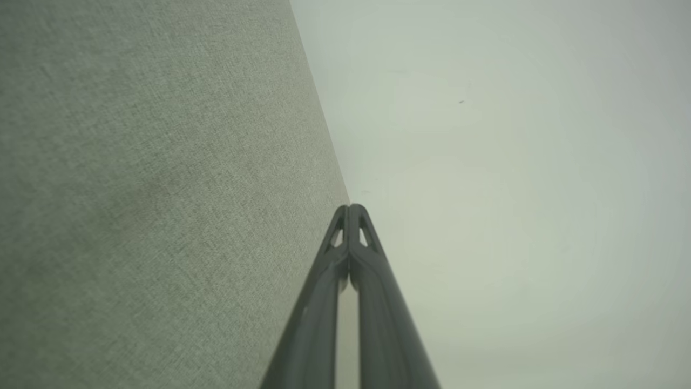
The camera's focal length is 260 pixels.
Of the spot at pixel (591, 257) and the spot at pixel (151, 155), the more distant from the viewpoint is the spot at pixel (591, 257).
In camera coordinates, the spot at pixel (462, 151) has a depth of 0.515 metres.
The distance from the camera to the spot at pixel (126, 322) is 0.121 metres.
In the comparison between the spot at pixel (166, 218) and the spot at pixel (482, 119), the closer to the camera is the spot at pixel (166, 218).
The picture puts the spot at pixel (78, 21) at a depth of 0.111 metres.
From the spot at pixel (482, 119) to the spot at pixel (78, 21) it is 0.546 metres.
